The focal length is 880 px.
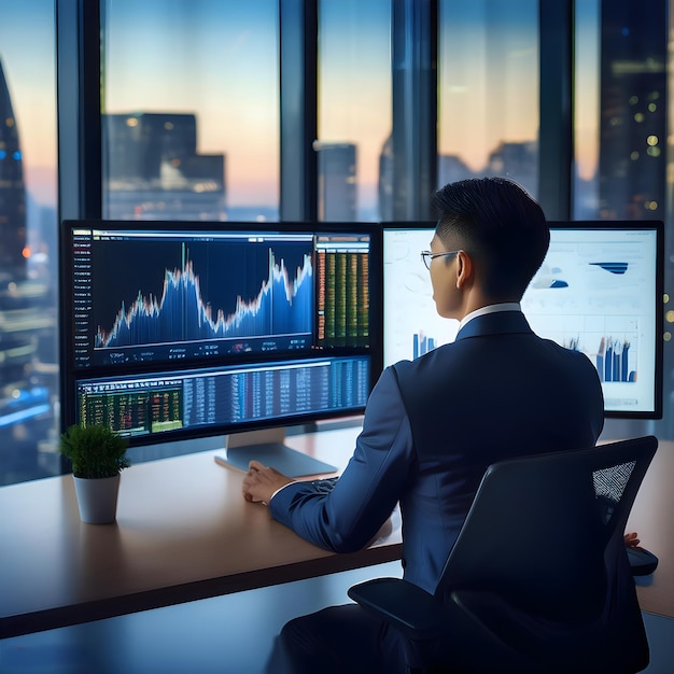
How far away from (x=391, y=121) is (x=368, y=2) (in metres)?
0.43

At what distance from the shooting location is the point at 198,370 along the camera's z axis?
201 cm

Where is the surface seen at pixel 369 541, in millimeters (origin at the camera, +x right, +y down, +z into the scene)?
(58, 360, 1558)

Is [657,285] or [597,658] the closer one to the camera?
[597,658]

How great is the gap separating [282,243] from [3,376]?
897 millimetres

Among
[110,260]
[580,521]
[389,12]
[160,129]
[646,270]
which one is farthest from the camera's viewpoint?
[389,12]

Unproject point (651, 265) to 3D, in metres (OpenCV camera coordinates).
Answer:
(0.81, -0.18, 2.26)

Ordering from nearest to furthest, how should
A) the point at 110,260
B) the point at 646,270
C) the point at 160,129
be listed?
1. the point at 110,260
2. the point at 646,270
3. the point at 160,129

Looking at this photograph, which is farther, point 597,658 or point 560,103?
point 560,103

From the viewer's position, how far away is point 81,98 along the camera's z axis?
2502 millimetres

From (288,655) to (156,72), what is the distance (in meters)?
1.88

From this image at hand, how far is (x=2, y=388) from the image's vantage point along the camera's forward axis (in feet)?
7.95

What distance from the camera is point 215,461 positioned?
218 cm

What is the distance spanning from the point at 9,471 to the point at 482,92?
2.18m

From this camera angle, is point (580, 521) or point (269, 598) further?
point (269, 598)

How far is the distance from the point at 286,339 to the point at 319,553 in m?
0.70

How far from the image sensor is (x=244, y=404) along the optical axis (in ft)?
6.86

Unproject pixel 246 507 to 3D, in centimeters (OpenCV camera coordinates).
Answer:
(-19, 36, 185)

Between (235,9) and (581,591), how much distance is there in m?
2.29

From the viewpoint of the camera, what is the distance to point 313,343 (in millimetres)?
2207

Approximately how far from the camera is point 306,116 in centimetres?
308

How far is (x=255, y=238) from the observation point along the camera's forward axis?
2.09 meters

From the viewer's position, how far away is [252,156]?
302 centimetres
